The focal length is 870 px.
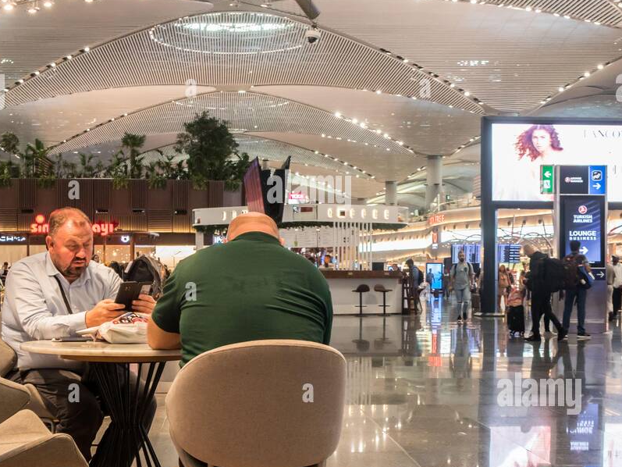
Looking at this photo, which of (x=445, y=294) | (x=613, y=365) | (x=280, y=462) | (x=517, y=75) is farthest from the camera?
(x=445, y=294)

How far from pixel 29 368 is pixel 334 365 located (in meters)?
1.76

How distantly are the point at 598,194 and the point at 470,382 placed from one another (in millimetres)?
8307

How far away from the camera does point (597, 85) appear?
28.8m

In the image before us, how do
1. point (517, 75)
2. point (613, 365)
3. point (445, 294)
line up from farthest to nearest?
1. point (445, 294)
2. point (517, 75)
3. point (613, 365)

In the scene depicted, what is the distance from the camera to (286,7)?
21755 mm

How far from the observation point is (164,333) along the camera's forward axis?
290cm

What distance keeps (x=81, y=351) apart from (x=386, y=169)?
4580 cm

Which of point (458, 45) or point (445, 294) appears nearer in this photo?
point (458, 45)

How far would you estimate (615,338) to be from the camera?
510 inches

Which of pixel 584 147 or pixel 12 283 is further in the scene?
pixel 584 147

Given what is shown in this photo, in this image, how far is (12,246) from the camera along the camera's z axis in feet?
79.4

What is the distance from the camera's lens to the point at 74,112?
33.1m

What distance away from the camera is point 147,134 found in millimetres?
40170

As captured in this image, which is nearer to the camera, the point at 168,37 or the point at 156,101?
the point at 168,37

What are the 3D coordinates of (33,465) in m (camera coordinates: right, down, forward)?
(-0.82, 0.69, 2.59)

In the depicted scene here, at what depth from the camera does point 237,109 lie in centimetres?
3549

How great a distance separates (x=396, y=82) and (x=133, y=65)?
8.28 meters

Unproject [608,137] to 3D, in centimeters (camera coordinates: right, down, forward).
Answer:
(613, -197, 1800)

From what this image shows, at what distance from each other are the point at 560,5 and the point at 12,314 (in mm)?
16875

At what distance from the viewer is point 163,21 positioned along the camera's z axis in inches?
887

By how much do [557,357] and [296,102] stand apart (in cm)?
2439

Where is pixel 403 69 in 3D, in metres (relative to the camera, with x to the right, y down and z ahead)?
(2.80, -4.94, 26.33)
